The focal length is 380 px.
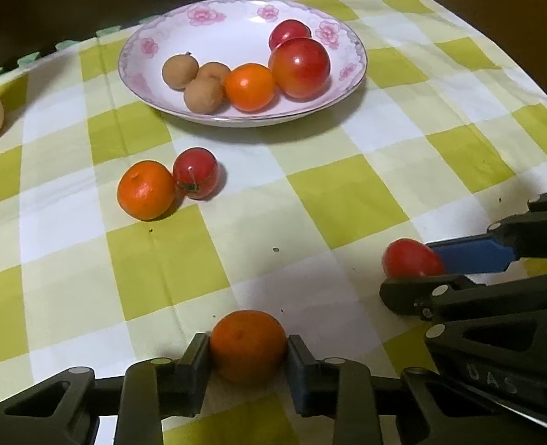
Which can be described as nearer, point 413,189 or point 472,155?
point 413,189

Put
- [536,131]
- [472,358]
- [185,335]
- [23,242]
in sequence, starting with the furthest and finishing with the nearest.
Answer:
1. [536,131]
2. [23,242]
3. [185,335]
4. [472,358]

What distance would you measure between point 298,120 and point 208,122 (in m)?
0.071

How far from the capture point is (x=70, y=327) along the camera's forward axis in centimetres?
16.3

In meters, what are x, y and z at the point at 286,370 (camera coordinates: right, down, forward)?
(0.006, 0.059, 0.144)

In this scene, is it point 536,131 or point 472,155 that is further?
point 536,131

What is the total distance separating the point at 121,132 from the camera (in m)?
0.244

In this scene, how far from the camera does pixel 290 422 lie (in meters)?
0.146

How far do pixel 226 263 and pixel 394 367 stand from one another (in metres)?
0.099

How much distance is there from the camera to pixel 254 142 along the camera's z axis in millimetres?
242

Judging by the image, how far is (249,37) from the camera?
0.303 metres

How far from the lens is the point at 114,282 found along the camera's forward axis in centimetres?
18.0

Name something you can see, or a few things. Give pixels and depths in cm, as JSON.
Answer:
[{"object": "flowered plate", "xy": [130, 69], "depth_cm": 24.0}, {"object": "mandarin", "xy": [250, 86], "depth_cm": 23.0}]

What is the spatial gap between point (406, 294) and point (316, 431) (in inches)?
2.85

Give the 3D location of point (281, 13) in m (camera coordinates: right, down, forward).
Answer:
(0.009, -0.189, 0.303)

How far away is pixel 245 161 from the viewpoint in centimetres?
23.2

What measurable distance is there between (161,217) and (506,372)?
0.182 metres

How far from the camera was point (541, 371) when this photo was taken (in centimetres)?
6.5
